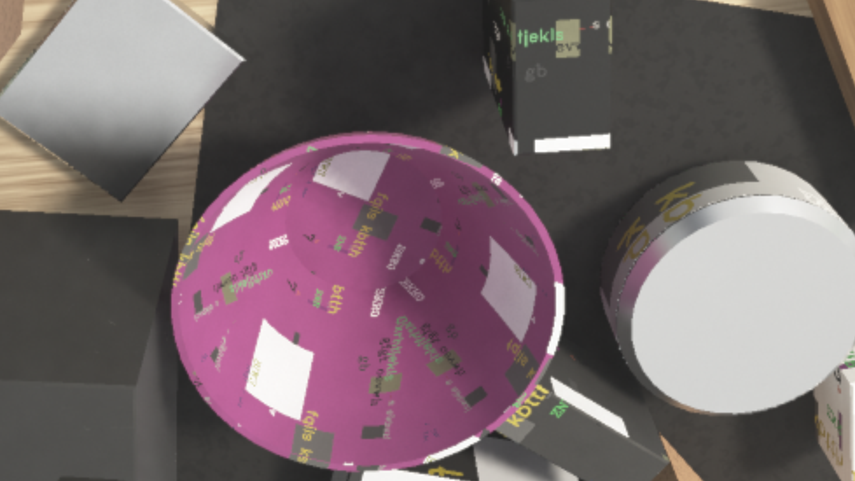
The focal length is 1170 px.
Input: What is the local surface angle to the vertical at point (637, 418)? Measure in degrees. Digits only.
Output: 0
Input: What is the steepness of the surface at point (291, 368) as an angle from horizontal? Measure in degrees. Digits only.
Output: 63
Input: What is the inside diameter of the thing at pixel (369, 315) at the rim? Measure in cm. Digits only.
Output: 11.1
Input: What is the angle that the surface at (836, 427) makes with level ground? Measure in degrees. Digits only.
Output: 90
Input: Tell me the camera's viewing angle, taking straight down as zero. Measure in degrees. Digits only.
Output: 29
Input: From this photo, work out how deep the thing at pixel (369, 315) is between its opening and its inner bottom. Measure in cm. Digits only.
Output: 5.9
